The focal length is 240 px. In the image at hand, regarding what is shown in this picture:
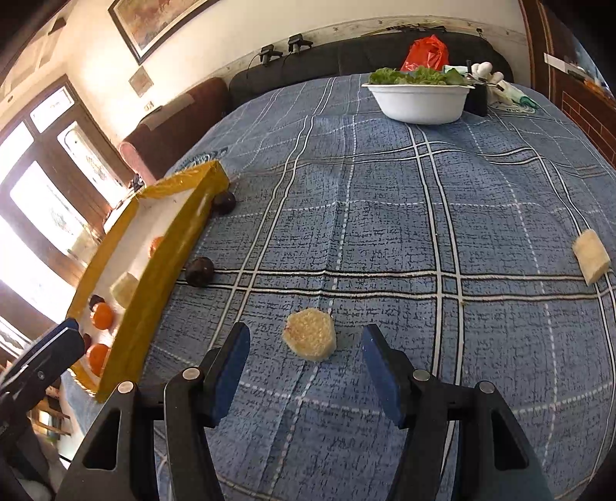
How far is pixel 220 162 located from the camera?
0.360 m

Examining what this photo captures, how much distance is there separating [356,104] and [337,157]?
199 millimetres

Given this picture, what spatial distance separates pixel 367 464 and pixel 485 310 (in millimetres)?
112

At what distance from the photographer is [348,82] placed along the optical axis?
0.431 meters

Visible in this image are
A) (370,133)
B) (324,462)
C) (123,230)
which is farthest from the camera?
(123,230)

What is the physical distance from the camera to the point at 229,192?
0.257 m

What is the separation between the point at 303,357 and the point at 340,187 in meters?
0.156

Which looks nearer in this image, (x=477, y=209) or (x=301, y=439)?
(x=301, y=439)

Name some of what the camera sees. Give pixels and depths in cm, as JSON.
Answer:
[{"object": "pale hexagonal fruit slice", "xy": [310, 335], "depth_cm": 13.0}, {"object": "blue plaid tabletop", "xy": [423, 216], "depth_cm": 16.8}]

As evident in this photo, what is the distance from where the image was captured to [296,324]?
13.5 cm

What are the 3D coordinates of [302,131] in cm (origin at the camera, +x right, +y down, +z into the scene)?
(-0.2, -20.7, 32.1)

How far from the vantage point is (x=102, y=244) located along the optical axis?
301 millimetres

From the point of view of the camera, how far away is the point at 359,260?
0.166 m

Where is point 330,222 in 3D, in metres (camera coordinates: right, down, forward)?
(0.021, -0.037, 0.194)

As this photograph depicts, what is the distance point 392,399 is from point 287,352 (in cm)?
8.7

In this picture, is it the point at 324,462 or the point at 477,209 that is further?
the point at 477,209

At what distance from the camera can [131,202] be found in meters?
0.354

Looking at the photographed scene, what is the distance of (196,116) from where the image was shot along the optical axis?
1252 millimetres
